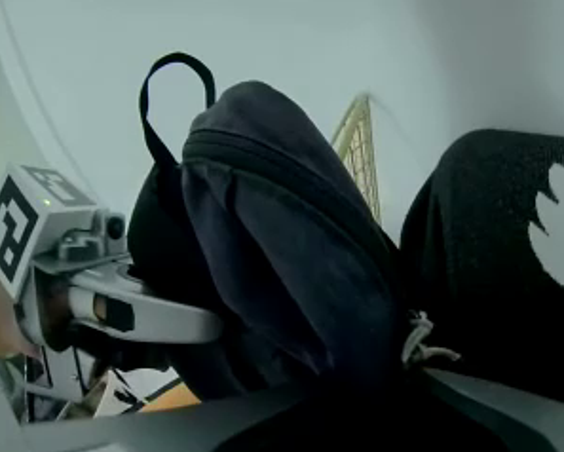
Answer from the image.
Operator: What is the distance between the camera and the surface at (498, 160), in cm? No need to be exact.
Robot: 19 cm.
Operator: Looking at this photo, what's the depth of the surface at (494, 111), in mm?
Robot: 200 mm.
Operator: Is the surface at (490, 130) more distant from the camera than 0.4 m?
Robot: No.
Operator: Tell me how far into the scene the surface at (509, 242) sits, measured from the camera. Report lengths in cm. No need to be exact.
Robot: 16 cm.
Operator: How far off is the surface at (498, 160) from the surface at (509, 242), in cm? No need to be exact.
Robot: 7 cm.
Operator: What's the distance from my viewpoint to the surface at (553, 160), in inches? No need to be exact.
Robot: 5 in.
